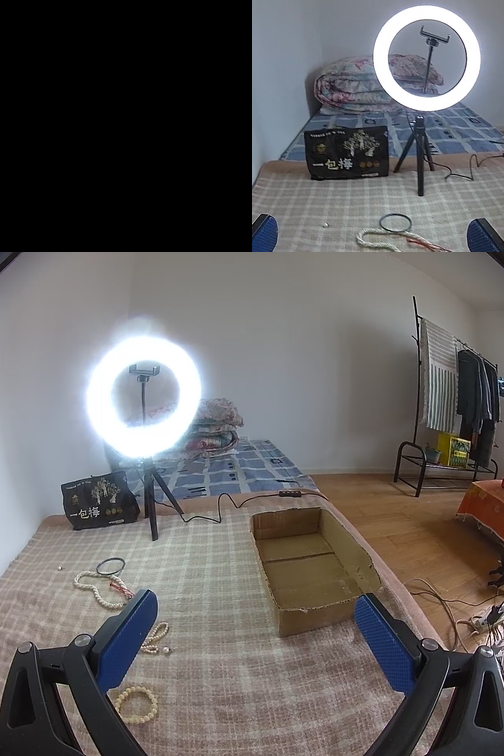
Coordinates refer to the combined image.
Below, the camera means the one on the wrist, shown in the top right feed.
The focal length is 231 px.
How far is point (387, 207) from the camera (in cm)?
53.9
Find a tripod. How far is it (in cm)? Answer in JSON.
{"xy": [420, 146], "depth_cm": 58.7}
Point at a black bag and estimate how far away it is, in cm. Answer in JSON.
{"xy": [347, 152], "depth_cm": 63.9}
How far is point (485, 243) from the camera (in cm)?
8.9
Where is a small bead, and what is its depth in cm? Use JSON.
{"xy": [325, 224], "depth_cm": 48.2}
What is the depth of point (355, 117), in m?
1.26
